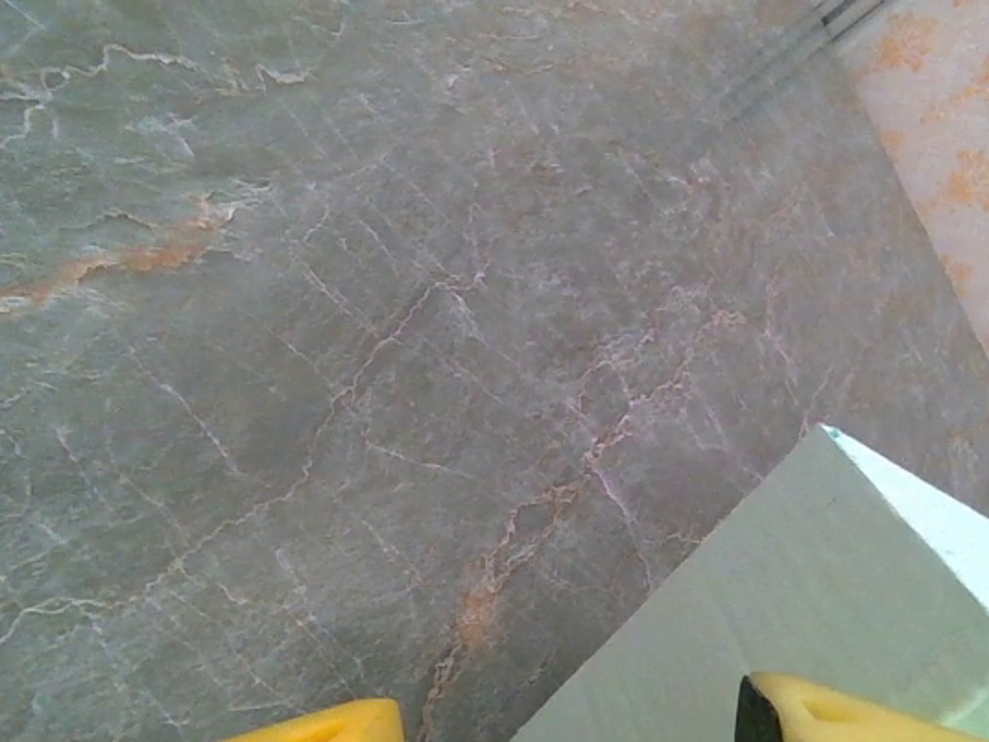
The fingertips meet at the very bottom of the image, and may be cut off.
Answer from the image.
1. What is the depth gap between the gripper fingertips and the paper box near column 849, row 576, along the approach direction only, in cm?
The approach depth from the fingertips to the paper box near column 849, row 576 is about 1.0 centimetres.
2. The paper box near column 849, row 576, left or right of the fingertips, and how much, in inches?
The TCP must translate sideways to align with the paper box near column 849, row 576, by 1.5 inches right.
